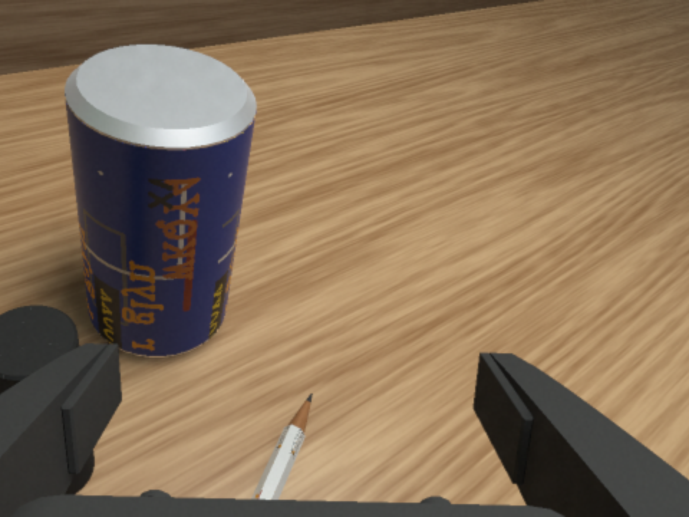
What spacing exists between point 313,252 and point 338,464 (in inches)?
5.09

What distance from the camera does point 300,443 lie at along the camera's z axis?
23.9 centimetres

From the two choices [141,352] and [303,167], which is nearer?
[141,352]

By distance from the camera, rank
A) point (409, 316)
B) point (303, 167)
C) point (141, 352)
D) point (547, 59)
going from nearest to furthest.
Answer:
1. point (141, 352)
2. point (409, 316)
3. point (303, 167)
4. point (547, 59)

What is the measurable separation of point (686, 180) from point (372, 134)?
277 millimetres

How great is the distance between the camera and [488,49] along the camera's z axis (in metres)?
0.625

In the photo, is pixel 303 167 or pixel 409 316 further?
pixel 303 167

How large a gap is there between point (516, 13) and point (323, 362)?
0.619 m

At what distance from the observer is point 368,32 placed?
0.586 m

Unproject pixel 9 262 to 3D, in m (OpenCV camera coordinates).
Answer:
(-0.168, 0.002, 0.274)

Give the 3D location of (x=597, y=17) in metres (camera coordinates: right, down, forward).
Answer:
(0.338, -0.322, 0.794)

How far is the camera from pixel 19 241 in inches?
11.20

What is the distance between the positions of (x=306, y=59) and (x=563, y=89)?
265 mm

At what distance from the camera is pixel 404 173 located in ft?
1.362

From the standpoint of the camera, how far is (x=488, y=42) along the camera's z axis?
2.100 ft

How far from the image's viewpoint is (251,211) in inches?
13.60

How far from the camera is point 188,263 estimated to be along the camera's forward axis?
217mm
